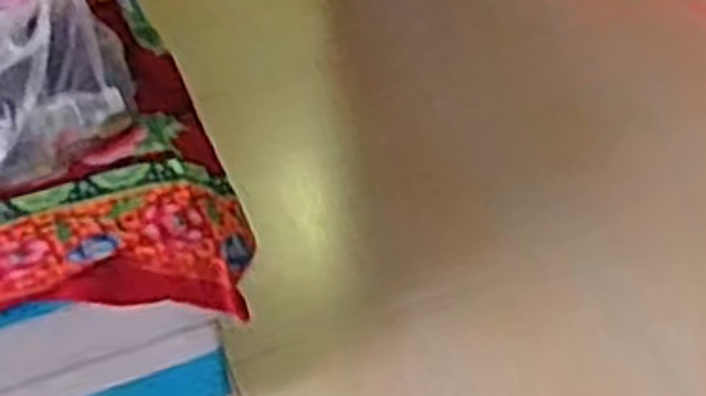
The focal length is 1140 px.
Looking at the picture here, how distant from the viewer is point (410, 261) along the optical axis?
2172 mm

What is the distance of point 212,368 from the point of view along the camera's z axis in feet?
5.165

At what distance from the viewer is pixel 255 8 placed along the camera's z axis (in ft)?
7.097

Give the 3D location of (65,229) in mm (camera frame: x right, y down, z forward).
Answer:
(-349, 37, 1374)

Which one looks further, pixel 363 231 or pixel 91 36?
pixel 363 231

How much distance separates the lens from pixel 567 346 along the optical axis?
1.701 metres

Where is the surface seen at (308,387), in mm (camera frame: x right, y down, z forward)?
(-67, 278, 1707)

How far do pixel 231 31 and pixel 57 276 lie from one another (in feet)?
3.057

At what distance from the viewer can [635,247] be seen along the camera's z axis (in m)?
1.789

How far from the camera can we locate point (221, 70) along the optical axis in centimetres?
215.6

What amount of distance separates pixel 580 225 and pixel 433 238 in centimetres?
35.9

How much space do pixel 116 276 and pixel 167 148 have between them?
0.692 ft

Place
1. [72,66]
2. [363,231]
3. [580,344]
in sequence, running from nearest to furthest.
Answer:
[72,66] → [580,344] → [363,231]

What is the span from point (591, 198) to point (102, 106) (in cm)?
88.7

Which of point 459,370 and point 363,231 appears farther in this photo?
point 363,231

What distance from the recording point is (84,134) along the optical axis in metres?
1.433

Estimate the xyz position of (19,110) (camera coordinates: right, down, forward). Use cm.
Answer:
(-40.0, -10.5, 134.6)

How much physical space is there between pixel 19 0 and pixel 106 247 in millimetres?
359

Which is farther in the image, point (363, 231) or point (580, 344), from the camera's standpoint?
point (363, 231)

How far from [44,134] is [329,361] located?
1.935 feet

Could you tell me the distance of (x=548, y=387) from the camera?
5.505 ft

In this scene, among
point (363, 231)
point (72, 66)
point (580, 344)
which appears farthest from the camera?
point (363, 231)

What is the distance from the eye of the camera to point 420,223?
7.162 feet
